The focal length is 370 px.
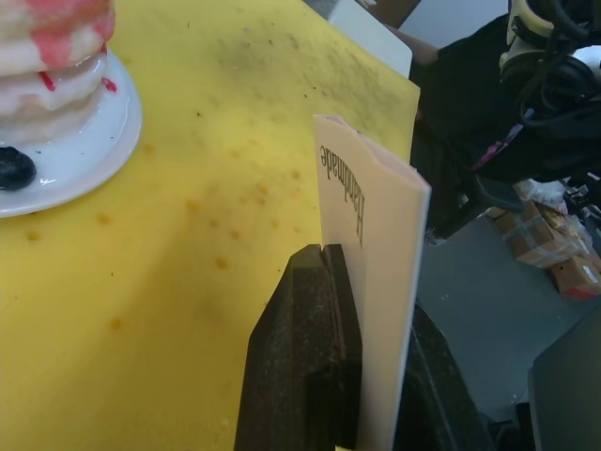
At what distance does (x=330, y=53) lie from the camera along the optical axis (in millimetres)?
353

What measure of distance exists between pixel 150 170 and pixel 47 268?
61 mm

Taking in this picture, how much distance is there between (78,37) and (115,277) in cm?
7.8

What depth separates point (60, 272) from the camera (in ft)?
0.393

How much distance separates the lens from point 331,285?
0.072m

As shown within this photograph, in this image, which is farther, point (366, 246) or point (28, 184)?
point (28, 184)

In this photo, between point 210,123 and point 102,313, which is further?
point 210,123

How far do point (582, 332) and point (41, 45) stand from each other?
0.291 m

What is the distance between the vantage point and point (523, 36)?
12.30 inches

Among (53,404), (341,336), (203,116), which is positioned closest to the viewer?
(341,336)

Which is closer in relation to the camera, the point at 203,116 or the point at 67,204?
the point at 67,204

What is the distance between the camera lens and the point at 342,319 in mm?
64

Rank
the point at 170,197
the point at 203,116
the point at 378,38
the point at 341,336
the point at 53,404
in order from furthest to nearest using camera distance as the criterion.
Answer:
1. the point at 378,38
2. the point at 203,116
3. the point at 170,197
4. the point at 53,404
5. the point at 341,336

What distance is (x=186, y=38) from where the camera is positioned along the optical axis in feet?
0.765

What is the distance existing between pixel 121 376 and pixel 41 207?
0.198 ft

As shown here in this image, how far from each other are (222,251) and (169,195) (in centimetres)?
3.3

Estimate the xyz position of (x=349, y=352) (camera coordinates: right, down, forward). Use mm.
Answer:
(8, 21, 59)

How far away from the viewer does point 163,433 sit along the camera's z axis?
11.2 cm

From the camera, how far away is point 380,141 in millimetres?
306

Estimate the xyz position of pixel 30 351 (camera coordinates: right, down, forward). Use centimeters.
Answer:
(-7.7, 3.6, 10.4)

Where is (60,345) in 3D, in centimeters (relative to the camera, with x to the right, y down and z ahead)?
(-7.1, 3.6, 10.9)

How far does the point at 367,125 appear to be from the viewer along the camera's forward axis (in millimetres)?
310

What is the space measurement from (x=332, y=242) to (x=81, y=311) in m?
0.086
